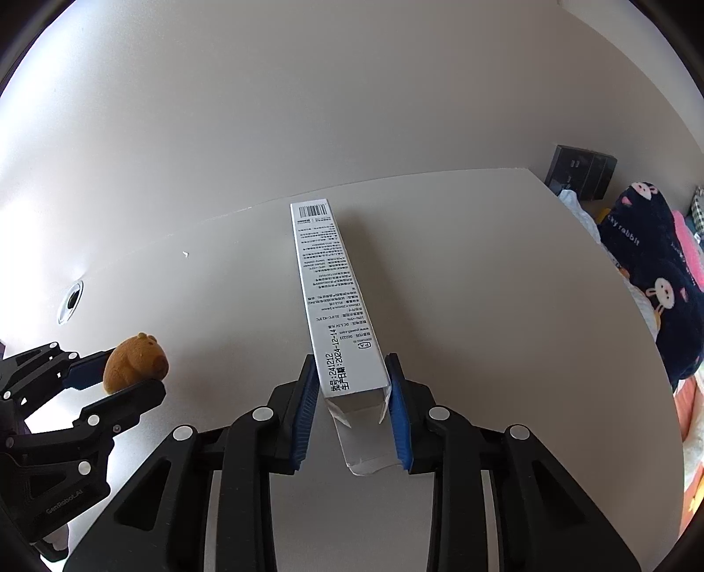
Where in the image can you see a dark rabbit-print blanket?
(656, 282)

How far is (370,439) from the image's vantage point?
119 mm

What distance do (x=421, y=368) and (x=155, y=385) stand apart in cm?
14.4

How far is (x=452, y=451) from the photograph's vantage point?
6.1 cm

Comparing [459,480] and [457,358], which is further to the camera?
[457,358]

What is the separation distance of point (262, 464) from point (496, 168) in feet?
1.04

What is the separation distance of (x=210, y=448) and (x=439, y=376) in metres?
0.11

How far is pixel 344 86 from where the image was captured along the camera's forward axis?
159 millimetres

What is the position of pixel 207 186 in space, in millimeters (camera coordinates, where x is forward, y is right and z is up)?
(201, -128, 97)

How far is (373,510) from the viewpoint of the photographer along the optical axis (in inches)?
3.90

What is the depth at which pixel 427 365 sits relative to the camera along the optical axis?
138 millimetres

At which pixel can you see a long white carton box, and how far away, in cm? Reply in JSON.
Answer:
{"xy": [330, 299], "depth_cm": 12.8}

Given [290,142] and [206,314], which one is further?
[290,142]

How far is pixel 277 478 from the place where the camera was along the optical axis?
4.38 inches

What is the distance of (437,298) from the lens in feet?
0.53

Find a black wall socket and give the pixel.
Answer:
[581, 172]

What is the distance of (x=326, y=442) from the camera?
12.1 cm

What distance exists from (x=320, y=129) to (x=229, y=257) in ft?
0.41

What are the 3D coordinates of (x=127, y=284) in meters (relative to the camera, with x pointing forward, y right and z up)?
(0.195, -0.218, 0.012)

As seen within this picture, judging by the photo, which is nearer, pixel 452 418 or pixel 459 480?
pixel 459 480
